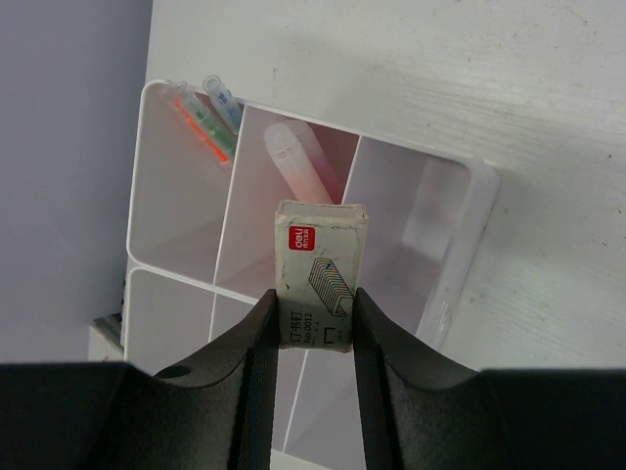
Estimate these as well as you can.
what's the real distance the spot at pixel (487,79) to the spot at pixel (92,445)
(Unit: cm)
24.3

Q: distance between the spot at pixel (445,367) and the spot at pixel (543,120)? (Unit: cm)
18.5

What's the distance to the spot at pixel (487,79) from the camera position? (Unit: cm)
21.6

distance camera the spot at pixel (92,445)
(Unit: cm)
3.0

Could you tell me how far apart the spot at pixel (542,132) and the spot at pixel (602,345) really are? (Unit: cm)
11.8

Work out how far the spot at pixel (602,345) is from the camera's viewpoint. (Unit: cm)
20.4

